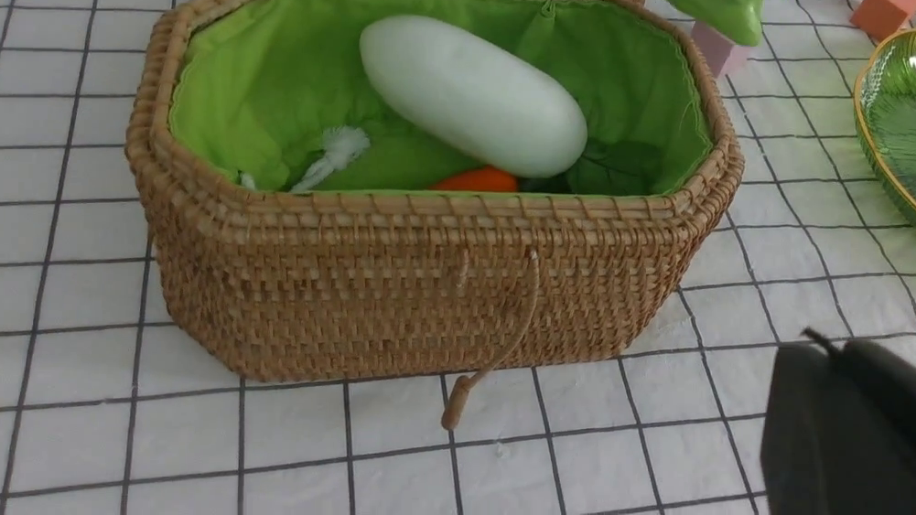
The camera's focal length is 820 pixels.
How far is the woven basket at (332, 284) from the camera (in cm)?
34.8
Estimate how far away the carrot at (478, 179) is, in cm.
46.3
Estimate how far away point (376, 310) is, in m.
0.357
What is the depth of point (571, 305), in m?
0.380
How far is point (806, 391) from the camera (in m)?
0.102
